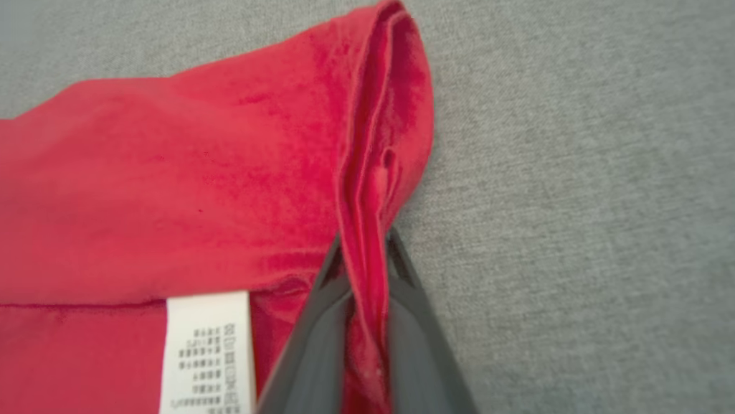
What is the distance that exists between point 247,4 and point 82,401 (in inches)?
6.41

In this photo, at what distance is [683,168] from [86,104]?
0.21 metres

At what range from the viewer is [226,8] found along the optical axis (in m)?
0.16

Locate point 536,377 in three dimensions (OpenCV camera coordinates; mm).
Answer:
(41, 42, 87)

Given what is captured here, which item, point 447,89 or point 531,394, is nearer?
point 531,394

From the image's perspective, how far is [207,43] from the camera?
15.0cm

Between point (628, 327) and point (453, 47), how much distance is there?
100 millimetres

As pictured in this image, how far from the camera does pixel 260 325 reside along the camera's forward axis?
9.8 cm

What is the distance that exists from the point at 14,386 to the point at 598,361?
0.17 m

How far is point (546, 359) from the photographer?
88 millimetres

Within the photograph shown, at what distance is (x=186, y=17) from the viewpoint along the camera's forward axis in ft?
0.53

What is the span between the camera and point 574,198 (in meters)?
0.10

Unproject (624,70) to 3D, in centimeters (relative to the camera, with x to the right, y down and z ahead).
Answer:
(8.1, -4.3, 11.2)

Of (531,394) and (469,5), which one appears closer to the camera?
(531,394)

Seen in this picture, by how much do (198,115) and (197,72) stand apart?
0.072 ft

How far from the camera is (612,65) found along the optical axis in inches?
4.45

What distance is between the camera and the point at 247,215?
10.8cm

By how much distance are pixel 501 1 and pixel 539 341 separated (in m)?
0.12

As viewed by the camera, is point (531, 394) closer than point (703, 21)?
Yes

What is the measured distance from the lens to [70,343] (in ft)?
0.34

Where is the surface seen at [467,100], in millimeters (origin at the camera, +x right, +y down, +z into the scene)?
(33, -35, 116)
